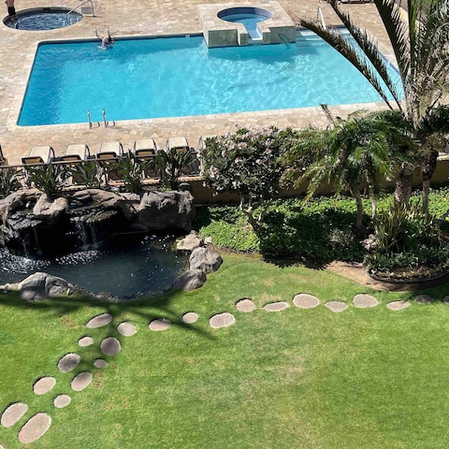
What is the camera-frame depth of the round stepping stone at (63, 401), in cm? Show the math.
Edge pixels: (53, 401), (71, 401)
Actual size across the view ≈ 29.8 cm
Size in pixels = 71 - 53 = 18 px
Focal length ≈ 570 px
Distance from the camera = focal length · actual size / size in pixels = 570 · 29.8 / 18 = 943.7 cm
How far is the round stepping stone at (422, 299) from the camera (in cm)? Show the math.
Edge pixels: (414, 298), (433, 300)
Actual size across the view ≈ 38.6 cm
Size in pixels = √((433 - 414)² + (300 - 298)²) = 19 px
Distance from the camera = focal length · actual size / size in pixels = 570 · 38.6 / 19 = 1158.0 cm
